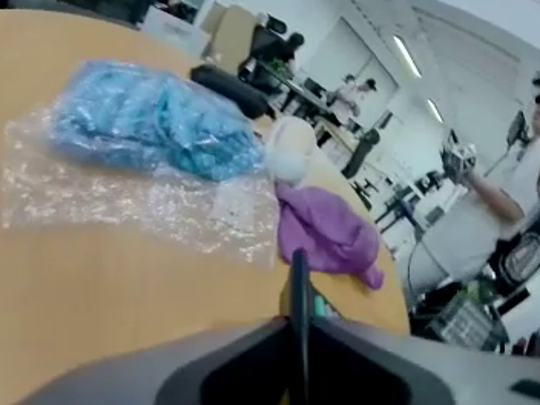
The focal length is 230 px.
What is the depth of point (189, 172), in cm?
22.7
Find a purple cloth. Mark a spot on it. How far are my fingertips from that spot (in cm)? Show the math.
Where the fingertips would meet: pixel (314, 309), depth ≈ 11.0 cm
Purple cloth: pixel (318, 221), depth ≈ 27.5 cm
Forward = object depth - fingertip depth = 27.5 - 11.0 = 16.5 cm
Right of the fingertips ≈ 1.6 cm
Down from the fingertips ≈ -3.1 cm
Distance = √(forward² + right² + down²) = √(16.5² + 1.6² + (-3.1)²) = 16.9 cm
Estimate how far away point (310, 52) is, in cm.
405.5
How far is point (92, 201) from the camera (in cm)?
14.4
